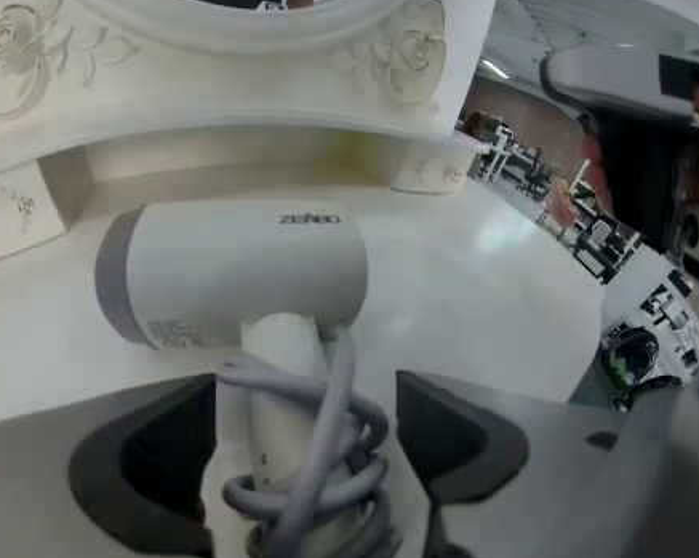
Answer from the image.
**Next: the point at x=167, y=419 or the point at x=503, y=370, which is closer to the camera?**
The closer one is the point at x=167, y=419.

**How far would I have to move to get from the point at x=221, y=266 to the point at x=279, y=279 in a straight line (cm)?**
They're about 2.2 centimeters apart.

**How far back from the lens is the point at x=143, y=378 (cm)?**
10.4 centimeters.

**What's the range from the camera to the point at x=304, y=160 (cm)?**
The camera is 33.9 centimeters from the point at x=304, y=160.

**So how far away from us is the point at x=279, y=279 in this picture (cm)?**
I'd estimate 8.8 centimeters.

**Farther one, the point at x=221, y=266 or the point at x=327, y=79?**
My answer is the point at x=327, y=79.

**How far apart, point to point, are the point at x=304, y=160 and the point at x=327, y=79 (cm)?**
It's about 12.3 centimeters.

